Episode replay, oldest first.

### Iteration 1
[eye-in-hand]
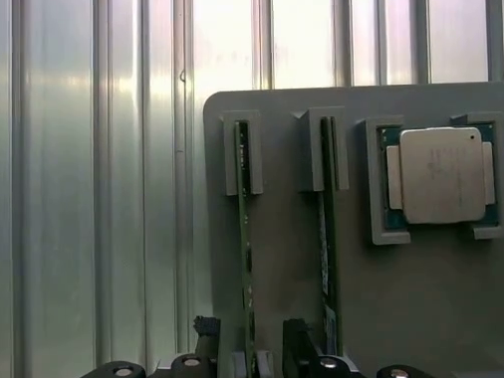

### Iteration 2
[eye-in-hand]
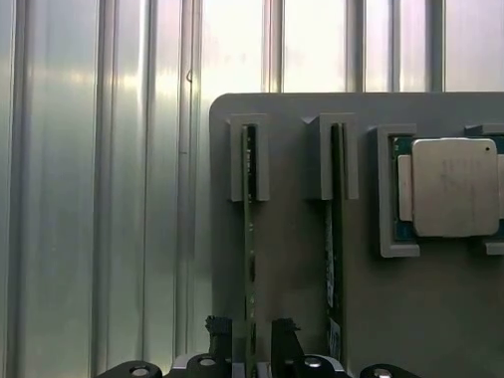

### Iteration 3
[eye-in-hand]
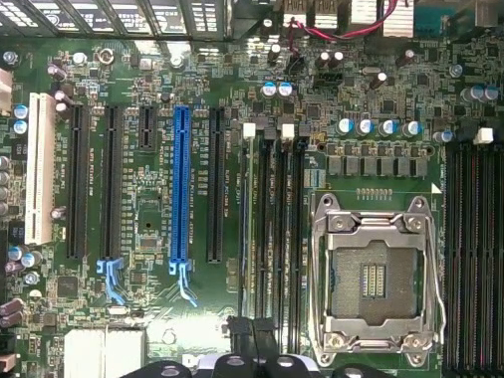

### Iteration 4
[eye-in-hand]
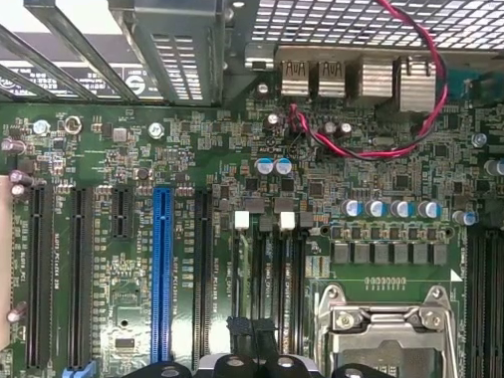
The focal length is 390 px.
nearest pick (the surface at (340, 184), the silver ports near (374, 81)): the silver ports near (374, 81)
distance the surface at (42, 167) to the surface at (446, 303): 222 millimetres
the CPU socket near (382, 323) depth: 202 millimetres
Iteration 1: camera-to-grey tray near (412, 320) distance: 191 millimetres
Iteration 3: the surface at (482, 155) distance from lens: 239 millimetres
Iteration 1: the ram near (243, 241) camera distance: 167 millimetres
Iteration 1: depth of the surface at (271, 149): 187 millimetres
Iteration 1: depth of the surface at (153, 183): 189 millimetres
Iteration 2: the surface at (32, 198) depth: 178 millimetres
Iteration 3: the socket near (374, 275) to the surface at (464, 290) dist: 55 millimetres
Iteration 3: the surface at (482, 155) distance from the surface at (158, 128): 194 millimetres
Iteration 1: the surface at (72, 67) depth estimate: 186 millimetres
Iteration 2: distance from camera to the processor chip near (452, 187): 173 millimetres
